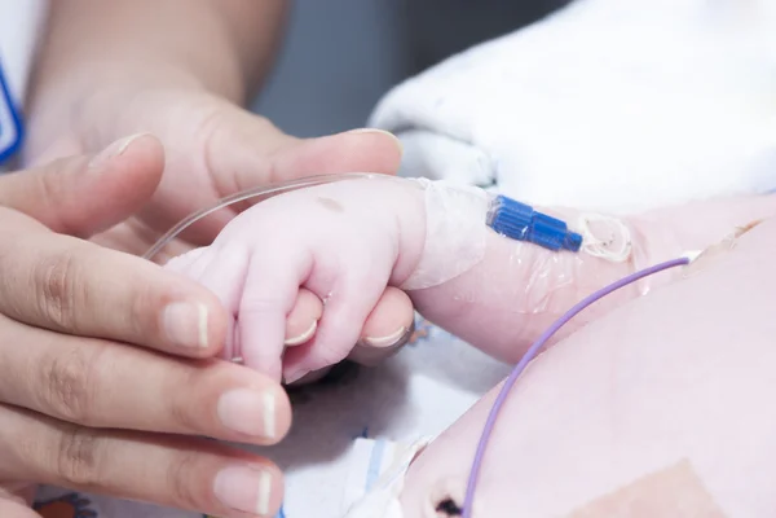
Query: Actual length of the blue iv connector, please. [centimetres] Tell me briefly.
Result: around 2 cm
Query: For a 1.8 cm opening, is the blue iv connector narrow enough? True or false?
Result: True
